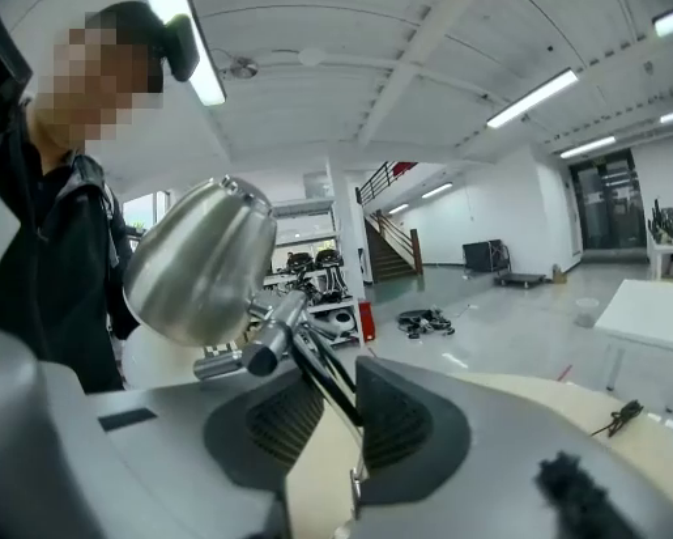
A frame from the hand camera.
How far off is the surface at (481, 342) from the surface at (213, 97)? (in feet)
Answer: Approximately 11.2 feet
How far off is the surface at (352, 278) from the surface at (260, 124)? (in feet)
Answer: Approximately 7.4 feet
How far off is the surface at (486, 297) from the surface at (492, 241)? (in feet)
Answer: Approximately 4.9 feet
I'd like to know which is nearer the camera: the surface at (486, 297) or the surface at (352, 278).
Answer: The surface at (352, 278)
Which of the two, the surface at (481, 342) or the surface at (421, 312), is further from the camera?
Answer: The surface at (421, 312)
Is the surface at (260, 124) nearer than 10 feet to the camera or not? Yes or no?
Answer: Yes
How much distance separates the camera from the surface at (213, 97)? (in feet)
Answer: Approximately 3.5 feet
